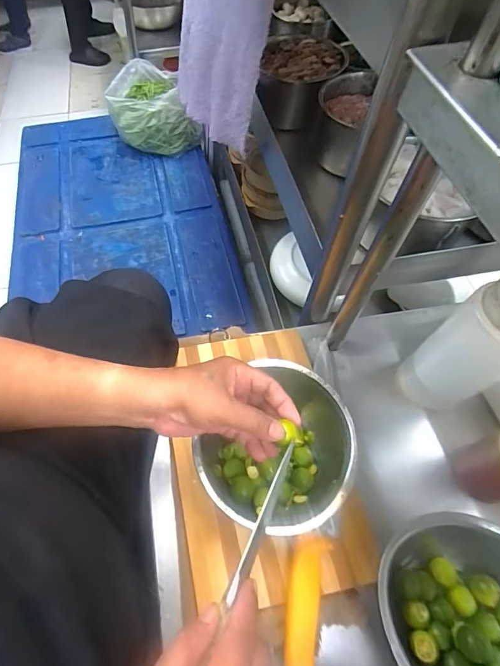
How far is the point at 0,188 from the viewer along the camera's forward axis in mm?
1786

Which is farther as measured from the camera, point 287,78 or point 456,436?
point 287,78

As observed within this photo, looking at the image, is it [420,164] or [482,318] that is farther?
[482,318]

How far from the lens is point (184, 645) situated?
302 mm

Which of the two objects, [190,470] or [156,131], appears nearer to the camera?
[190,470]

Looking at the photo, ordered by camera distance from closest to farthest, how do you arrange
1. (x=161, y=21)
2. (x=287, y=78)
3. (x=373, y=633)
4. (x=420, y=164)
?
1. (x=420, y=164)
2. (x=373, y=633)
3. (x=287, y=78)
4. (x=161, y=21)

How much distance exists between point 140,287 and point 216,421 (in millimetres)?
231

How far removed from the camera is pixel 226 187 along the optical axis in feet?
4.197

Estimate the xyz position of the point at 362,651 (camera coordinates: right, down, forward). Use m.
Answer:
(0.100, 0.306, 0.484)

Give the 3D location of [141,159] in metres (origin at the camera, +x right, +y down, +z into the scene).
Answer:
(-0.342, -0.545, 1.160)

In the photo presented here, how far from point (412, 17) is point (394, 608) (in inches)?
21.27

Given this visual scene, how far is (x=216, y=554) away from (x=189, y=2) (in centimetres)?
85.2

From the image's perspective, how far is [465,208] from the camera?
0.578 meters

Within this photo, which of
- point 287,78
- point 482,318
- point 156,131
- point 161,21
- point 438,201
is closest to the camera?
point 482,318

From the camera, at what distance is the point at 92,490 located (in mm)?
435

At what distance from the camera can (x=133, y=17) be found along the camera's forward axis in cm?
149.3

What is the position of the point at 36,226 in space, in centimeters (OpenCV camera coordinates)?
(-59.4, -30.0, 101.6)

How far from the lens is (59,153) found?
3.770 feet

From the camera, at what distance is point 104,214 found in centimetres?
107.0

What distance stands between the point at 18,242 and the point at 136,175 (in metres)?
0.390

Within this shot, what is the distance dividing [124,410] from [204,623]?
16.3cm

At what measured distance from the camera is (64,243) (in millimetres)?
1007

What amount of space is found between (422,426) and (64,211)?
99.3 cm
